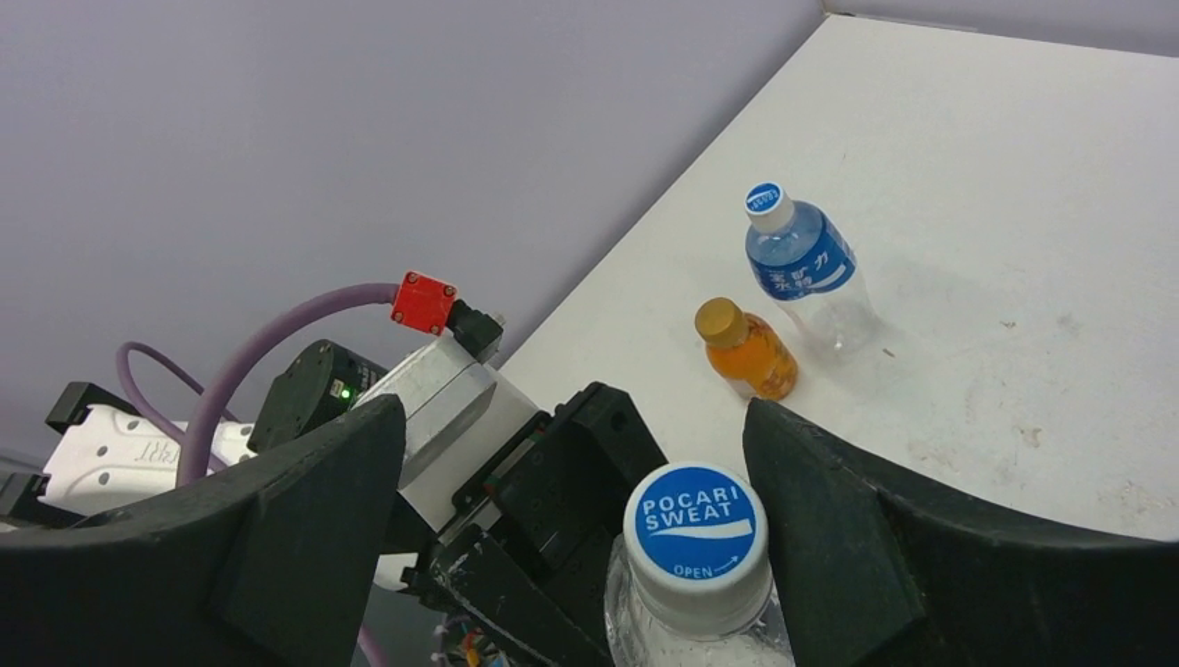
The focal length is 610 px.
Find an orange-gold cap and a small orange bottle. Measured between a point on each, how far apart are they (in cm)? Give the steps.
Orange-gold cap: pixel (722, 327), depth ≈ 51.0 cm
Small orange bottle: pixel (751, 357), depth ≈ 52.8 cm
Offset across the image ≈ 4.0 cm
Depth offset = 52.8 - 51.0 = 1.8 cm
Total distance = sqrt(offset across the image^2 + depth offset^2) = sqrt(4.0^2 + 1.8^2) = 4.4 cm
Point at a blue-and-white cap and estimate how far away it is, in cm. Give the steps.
Location: (694, 521)
Edge pixels: (628, 557), (767, 542)
Apparent size = sqrt((767 - 628)^2 + (557 - 542)^2) = 140 px
Actual size ≈ 2.7 cm
Distance = focal length * actual size / apparent size = 610 * 2.7 / 140 = 11.8 cm
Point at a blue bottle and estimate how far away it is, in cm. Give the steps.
Location: (808, 274)
Edge pixels: (768, 294), (844, 240)
Apparent size = sqrt((844 - 768)^2 + (294 - 240)^2) = 93 px
Actual size ≈ 7.0 cm
Distance = focal length * actual size / apparent size = 610 * 7.0 / 93 = 45.9 cm
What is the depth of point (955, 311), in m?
0.520
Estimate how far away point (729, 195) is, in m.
0.755
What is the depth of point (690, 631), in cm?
12.6
